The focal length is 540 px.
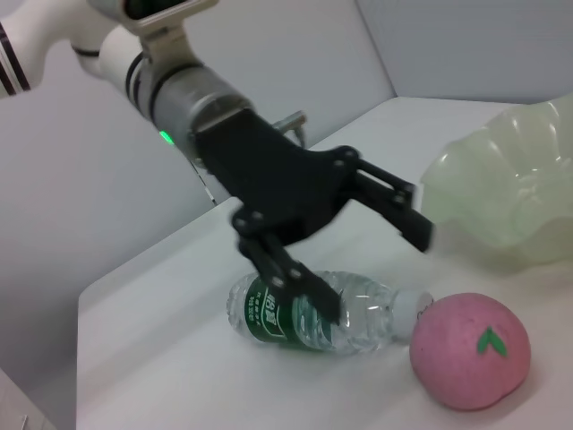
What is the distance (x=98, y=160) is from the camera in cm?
79.3

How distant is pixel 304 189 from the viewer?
0.305 meters

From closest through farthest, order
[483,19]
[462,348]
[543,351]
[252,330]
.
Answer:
[462,348] < [543,351] < [252,330] < [483,19]

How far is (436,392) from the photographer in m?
0.313

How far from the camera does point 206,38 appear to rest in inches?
31.77

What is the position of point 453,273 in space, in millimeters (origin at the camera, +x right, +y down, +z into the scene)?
(129, 46, 437)

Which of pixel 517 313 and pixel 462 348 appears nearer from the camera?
pixel 462 348

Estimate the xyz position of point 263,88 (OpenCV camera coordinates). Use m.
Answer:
(-0.045, -0.201, 0.852)

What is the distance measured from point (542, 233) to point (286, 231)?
0.170 metres

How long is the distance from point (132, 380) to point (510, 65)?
53.8 centimetres

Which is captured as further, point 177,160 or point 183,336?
point 177,160

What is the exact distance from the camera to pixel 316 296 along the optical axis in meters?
0.277

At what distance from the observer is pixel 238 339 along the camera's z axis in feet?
1.636

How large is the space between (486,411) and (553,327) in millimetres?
74

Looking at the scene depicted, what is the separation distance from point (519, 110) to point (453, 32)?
9.16 inches

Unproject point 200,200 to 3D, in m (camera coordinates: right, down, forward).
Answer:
(-0.146, -0.026, 0.870)

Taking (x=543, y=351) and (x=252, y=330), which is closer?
(x=543, y=351)

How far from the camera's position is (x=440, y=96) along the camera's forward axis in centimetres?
79.6

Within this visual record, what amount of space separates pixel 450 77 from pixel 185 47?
48.9 centimetres

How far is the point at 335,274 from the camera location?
0.411 metres

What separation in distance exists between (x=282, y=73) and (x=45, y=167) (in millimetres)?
376

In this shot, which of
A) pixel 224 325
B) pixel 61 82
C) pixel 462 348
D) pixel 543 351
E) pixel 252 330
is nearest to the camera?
pixel 462 348

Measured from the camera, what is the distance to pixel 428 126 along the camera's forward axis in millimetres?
727
